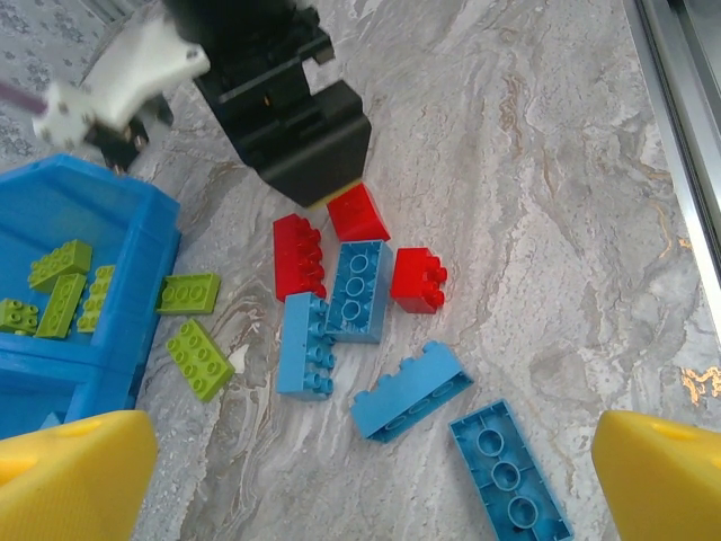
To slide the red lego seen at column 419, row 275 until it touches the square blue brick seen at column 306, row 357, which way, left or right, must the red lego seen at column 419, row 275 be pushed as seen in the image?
left
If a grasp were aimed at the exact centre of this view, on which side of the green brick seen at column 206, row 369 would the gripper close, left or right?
right
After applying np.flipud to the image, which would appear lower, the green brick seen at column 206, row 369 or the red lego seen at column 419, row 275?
the red lego
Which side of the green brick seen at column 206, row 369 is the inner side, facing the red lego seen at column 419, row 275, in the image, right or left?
right
